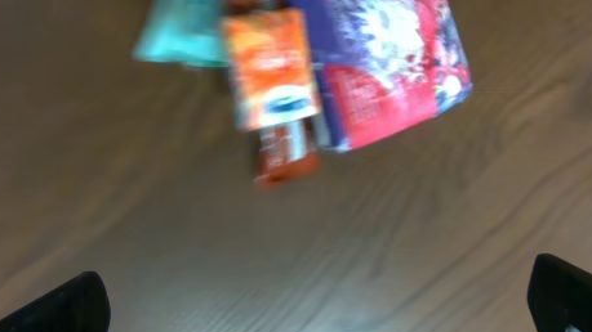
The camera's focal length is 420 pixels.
The teal packet located at (179, 39) would fall on which page of a book spread, right or left, if the image is printed as-is?
Left
Tapping the teal packet located at (179, 39) on its right edge sends it which way, toward the centre or away from the centre of the image?
Away from the centre
